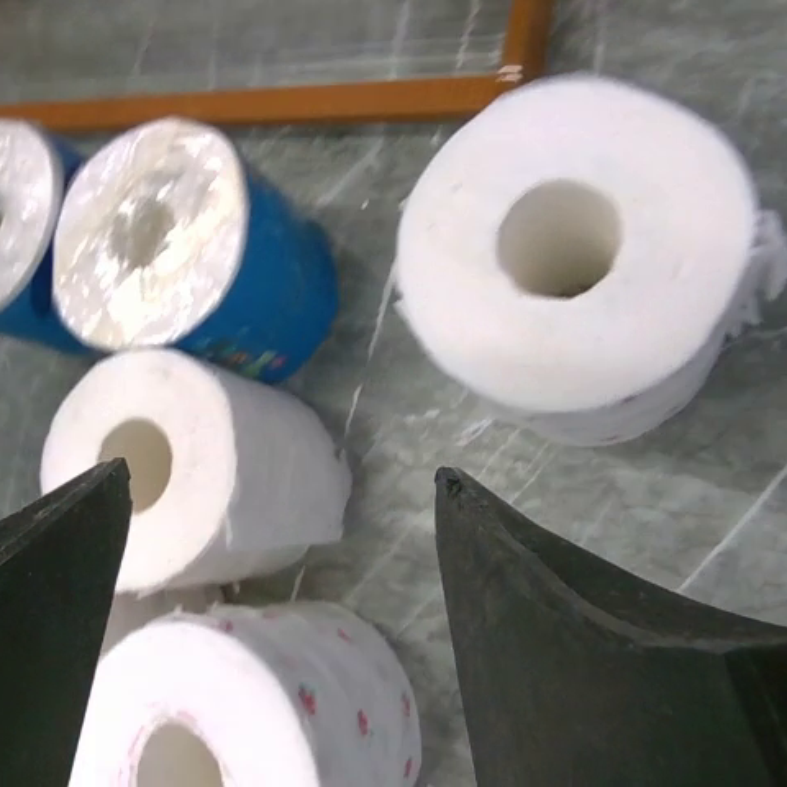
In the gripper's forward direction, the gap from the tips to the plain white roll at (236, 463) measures 0.076 m.
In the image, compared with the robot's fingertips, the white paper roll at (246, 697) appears lower.
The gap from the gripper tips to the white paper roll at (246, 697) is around 0.130 m.
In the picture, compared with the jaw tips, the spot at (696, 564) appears lower.
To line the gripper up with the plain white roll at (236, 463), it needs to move 0.021 m left.
